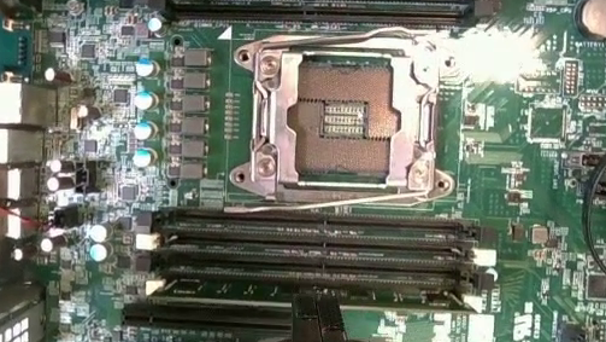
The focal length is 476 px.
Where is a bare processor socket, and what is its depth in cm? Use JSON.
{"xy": [345, 127], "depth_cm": 21.8}
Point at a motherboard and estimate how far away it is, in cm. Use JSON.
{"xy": [522, 120], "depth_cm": 21.4}
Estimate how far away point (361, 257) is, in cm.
21.9
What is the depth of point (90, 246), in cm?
23.0
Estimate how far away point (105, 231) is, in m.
0.220
